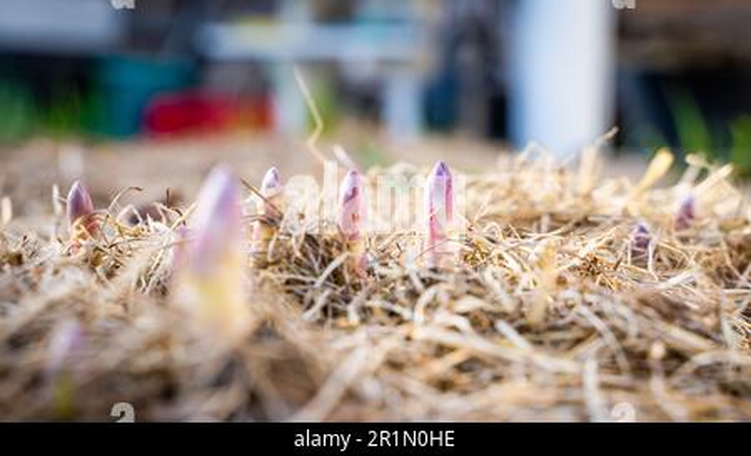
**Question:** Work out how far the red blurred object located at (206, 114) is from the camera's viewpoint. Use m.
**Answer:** The camera is 3.68 m from the red blurred object located at (206, 114).

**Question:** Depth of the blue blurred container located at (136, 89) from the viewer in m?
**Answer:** Somewhere near 3.89 m.

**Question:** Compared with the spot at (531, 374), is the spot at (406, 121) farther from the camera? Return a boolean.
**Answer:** true

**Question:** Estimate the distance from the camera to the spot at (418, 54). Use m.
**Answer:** 3.68 m from the camera.

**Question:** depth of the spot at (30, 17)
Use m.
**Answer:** Approximately 3.94 m.

